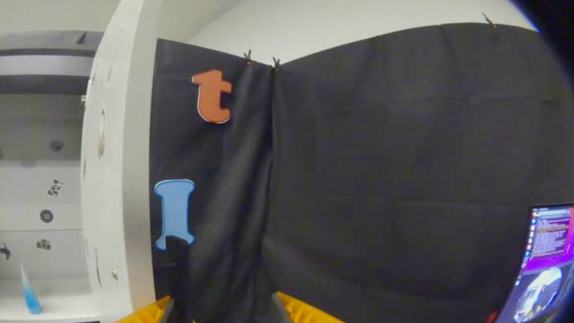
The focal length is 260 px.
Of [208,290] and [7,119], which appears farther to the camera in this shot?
[208,290]

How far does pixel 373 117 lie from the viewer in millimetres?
911

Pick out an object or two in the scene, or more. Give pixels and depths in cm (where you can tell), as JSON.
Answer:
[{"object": "dark upright post", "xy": [181, 290]}, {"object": "lit monitor", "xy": [551, 259]}, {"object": "cabinet", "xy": [24, 195], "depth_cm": 43.5}]

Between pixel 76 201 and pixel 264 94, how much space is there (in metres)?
1.03

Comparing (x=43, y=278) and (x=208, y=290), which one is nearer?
(x=43, y=278)

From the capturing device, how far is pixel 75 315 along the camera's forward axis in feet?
1.01

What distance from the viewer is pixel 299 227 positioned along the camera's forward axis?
1.08m

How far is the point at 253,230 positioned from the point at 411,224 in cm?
71.1

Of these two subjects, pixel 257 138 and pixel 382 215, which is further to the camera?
pixel 257 138

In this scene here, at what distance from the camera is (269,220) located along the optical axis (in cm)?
119.1

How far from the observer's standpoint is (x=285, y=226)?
1.13 metres

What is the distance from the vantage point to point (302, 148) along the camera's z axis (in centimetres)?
112.8

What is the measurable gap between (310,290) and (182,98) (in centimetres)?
108.6

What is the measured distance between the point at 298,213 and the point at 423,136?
2.054 ft

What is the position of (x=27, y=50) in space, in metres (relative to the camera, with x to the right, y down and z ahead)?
(-0.503, -0.317, 0.288)

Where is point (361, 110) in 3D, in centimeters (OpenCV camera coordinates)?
(28.7, -22.2, 94.5)

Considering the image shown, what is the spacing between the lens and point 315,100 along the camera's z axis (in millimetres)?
1101

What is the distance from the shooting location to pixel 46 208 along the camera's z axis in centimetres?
47.8
